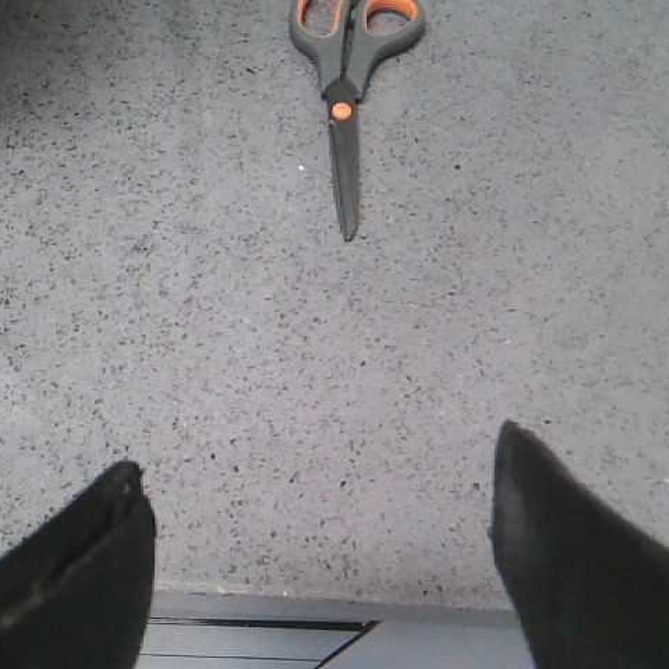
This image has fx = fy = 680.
Prompt: Please give the horizontal and the vertical move that line up the jaws with the scissors at (347, 85). Report lengths in mm.
Response: The lateral and vertical move bringing the gripper in line with the scissors at (347, 85) is 13 millimeters right and 58 millimeters up.

Prompt: How far forward of the tool tip is the scissors at (347, 85), along the tool axis? Report lengths in mm.
Response: Along the tool axis, the scissors at (347, 85) sits beyond the tool tip by 297 millimeters.

